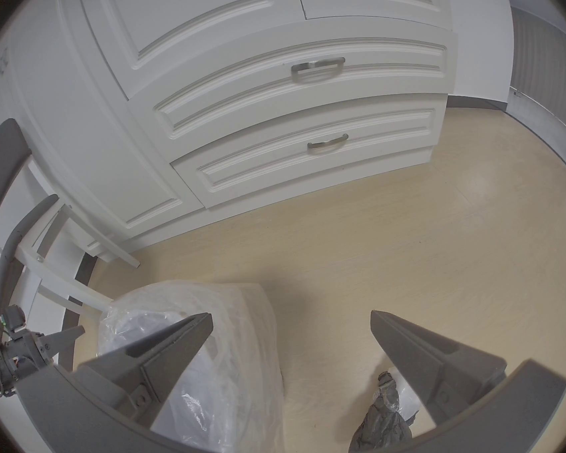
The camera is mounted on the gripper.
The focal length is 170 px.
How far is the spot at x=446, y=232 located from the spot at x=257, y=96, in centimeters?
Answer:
55cm
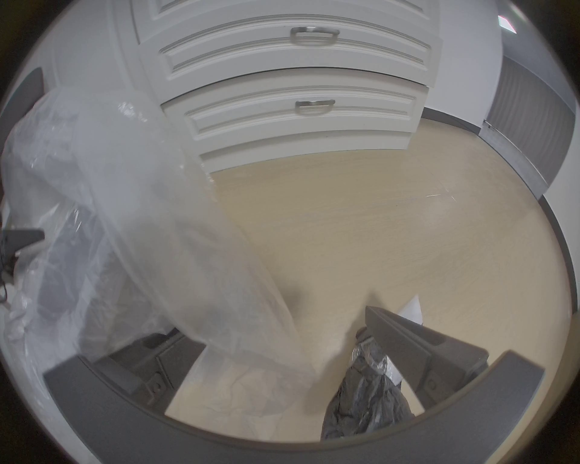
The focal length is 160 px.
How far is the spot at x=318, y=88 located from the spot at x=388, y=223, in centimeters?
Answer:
38cm
